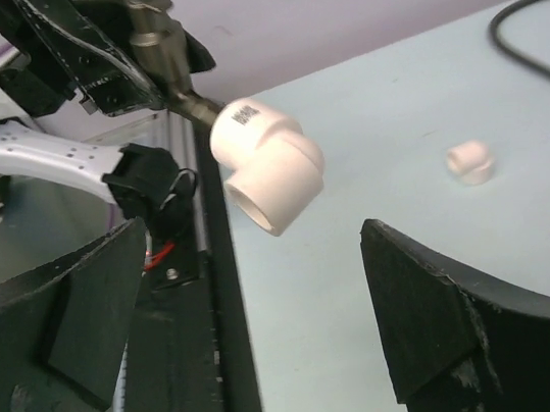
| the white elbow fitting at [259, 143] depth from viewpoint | 18.2 cm |
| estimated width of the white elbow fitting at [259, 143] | 6.0 cm |
